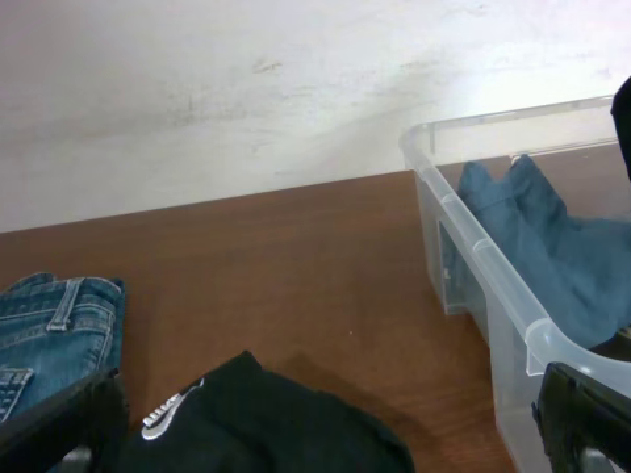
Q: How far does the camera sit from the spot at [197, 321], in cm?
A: ~40.1 cm
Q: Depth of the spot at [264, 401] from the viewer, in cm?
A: ~25.3 cm
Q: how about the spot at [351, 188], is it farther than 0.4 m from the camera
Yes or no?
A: yes
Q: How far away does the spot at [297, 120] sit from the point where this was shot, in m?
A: ~0.593 m
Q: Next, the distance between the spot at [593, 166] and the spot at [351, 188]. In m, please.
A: ~0.310 m
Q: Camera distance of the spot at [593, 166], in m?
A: ~0.355 m
